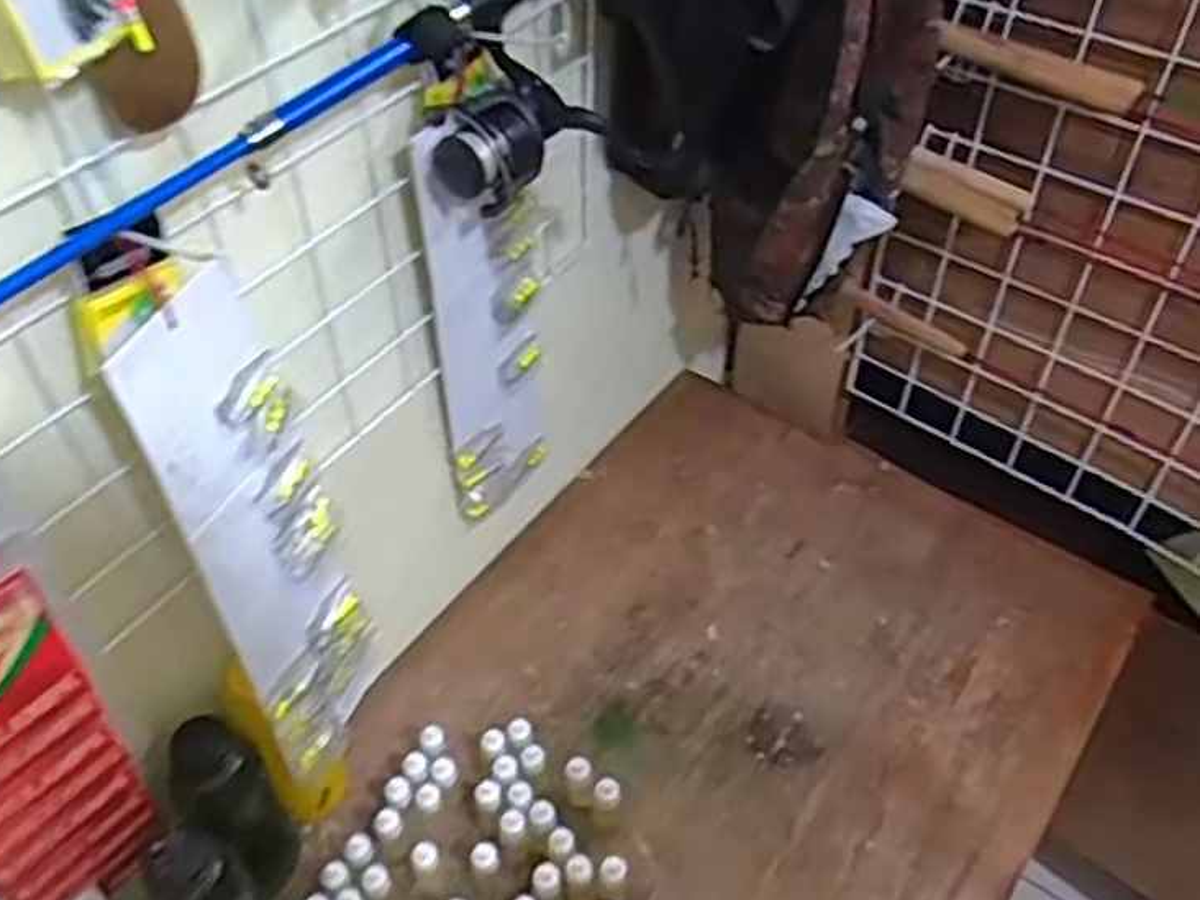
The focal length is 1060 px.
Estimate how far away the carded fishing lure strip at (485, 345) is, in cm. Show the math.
Endpoints: (449, 120), (500, 507)
Real size ≈ 29.5 cm
Size in pixels = √((500 − 449)² + (507 − 120)²) = 390 px
Depth = focal length × real size / size in pixels = 1060 × 29.5 / 390 = 80.2 cm
